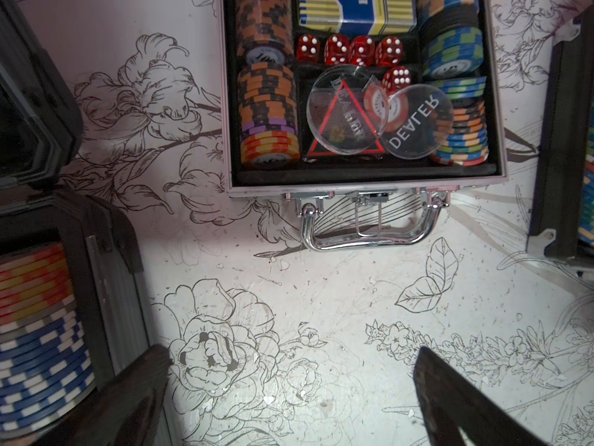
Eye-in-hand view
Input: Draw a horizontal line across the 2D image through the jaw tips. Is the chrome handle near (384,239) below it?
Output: No.
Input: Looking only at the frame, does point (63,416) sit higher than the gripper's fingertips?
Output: No.
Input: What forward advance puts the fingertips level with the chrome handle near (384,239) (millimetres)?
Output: About 105 mm, forward only.
